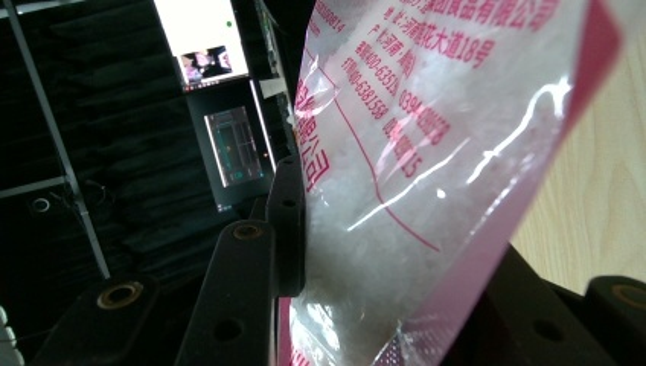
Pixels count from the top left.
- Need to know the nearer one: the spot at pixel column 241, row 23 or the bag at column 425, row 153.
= bag at column 425, row 153
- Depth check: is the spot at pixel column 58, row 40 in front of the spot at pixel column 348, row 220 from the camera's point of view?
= no
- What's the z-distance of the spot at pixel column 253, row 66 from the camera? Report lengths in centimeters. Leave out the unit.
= 167
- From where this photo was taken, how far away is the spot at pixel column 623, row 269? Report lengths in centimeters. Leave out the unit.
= 21
